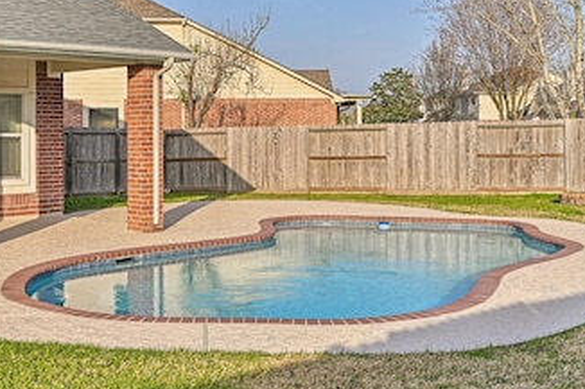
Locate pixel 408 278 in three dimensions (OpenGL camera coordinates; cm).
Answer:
(144, -106, -1035)

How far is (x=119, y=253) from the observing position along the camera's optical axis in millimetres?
10049

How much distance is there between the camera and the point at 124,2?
26.5 m

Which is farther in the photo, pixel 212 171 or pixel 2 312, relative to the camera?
pixel 212 171

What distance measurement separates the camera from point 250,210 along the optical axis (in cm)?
1558

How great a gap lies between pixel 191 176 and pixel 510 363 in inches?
601

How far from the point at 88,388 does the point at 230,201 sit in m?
12.7

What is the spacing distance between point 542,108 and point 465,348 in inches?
1080

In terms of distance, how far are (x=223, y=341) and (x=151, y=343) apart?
1.82ft

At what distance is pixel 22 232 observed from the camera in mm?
11530

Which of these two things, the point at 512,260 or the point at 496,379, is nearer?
the point at 496,379

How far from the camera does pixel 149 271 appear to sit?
9915 mm

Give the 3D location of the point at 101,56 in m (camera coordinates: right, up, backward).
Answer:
(-2.68, 1.93, -10.66)

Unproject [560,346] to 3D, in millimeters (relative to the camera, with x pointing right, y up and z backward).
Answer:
(1952, -1110, -6187)

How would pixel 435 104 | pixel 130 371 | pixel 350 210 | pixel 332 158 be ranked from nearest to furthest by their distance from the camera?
pixel 130 371 < pixel 350 210 < pixel 332 158 < pixel 435 104

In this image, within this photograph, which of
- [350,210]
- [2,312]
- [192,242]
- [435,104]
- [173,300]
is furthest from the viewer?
[435,104]

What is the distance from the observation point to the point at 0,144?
12774 mm

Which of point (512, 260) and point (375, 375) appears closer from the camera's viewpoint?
point (375, 375)

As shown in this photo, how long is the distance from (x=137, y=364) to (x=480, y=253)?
310 inches

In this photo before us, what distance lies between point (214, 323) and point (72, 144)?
13.2m

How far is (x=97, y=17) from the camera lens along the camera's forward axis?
38.1 ft

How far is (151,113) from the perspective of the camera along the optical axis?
38.2ft

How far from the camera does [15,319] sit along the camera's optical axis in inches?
257
